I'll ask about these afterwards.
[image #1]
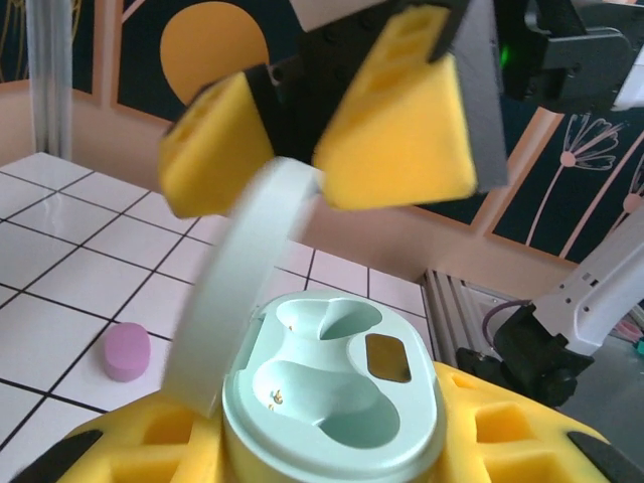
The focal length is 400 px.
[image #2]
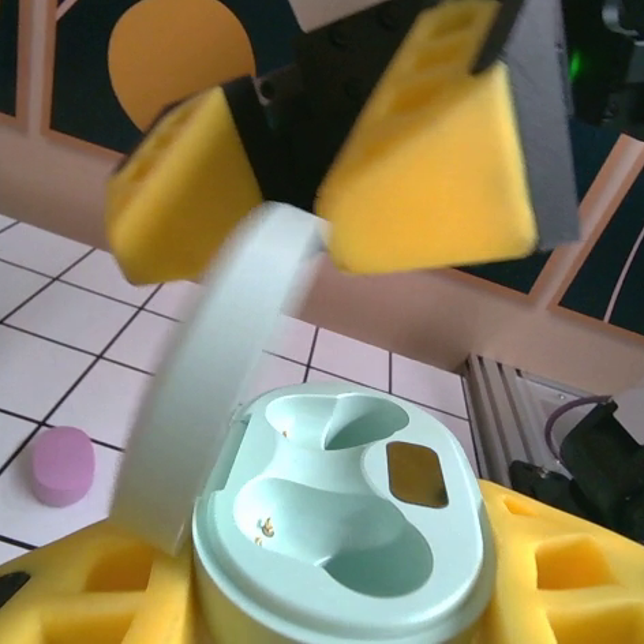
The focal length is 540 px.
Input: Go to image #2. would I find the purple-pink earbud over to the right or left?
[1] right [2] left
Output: [2] left
